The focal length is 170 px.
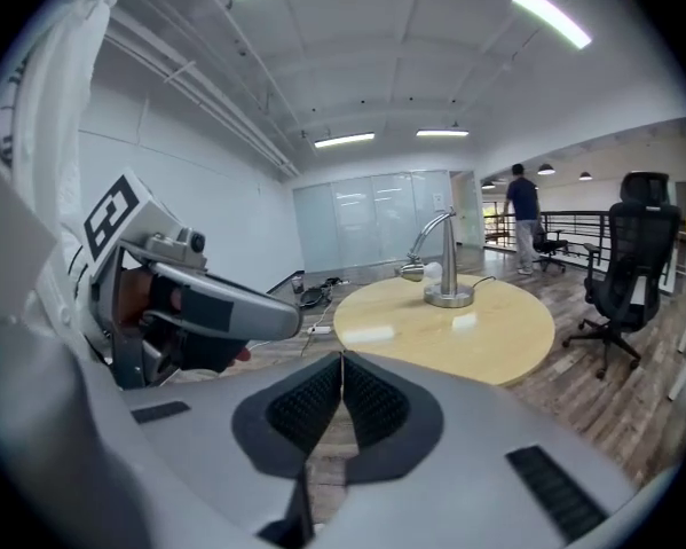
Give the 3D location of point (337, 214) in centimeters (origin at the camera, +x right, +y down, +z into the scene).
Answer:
(-15.2, -160.7, 448.4)

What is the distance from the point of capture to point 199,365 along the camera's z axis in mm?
109

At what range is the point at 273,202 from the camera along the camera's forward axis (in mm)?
3714

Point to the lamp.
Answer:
(441, 268)

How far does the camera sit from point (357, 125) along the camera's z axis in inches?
135.13

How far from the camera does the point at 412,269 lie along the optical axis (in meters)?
0.439

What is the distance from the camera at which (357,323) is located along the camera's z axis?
0.425 meters

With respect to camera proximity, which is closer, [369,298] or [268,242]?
[369,298]

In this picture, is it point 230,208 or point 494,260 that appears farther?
point 494,260

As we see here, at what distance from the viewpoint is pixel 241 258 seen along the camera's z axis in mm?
2506

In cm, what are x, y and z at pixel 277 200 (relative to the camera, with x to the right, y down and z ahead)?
(-164.3, -186.7, 395.5)

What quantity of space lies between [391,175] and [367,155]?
0.857m

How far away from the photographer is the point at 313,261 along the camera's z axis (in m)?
4.867

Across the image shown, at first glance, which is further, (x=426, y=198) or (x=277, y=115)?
(x=426, y=198)

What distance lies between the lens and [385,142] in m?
3.879

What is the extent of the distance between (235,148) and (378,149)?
3496 mm

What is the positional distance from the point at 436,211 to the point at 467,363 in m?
5.023

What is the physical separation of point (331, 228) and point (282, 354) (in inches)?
145.47
